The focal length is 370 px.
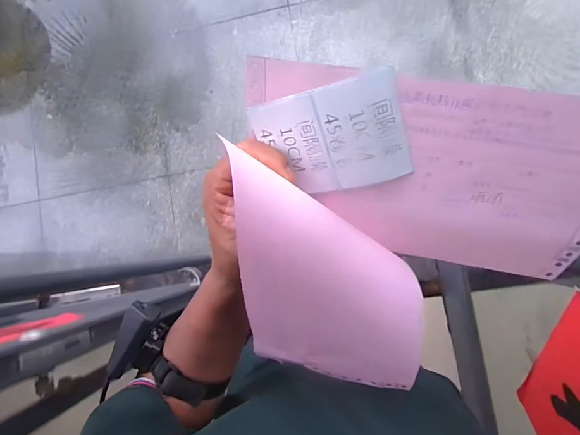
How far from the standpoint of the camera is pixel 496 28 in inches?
55.55

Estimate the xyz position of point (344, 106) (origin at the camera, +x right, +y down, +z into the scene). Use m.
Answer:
(0.034, -0.069, 0.229)

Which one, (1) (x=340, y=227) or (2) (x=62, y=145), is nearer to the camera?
(1) (x=340, y=227)

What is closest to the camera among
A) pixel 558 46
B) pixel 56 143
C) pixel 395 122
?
pixel 395 122

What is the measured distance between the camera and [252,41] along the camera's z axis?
1494 millimetres

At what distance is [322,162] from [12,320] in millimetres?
1511

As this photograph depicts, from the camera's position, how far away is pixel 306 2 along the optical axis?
1.486 metres

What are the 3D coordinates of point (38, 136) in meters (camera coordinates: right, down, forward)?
(-1.082, -0.350, 1.560)

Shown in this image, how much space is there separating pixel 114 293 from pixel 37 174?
0.625m

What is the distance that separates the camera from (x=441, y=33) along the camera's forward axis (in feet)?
4.668

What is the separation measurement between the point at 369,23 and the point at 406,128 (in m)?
1.418

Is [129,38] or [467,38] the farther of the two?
[129,38]

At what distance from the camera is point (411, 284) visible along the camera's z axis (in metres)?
0.281

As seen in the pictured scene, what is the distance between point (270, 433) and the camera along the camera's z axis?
28.2 cm

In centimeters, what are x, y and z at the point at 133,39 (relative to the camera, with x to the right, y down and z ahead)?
(-68.6, -78.1, 159.9)

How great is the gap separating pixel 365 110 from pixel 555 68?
62.73 inches

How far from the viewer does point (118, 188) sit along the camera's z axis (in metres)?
1.522

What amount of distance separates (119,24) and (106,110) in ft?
1.357

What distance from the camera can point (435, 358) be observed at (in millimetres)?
1405

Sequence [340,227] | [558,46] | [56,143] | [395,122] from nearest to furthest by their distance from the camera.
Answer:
[395,122]
[340,227]
[558,46]
[56,143]

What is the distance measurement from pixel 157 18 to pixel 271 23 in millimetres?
510

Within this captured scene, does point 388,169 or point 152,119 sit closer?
point 388,169

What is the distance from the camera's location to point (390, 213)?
27.6cm
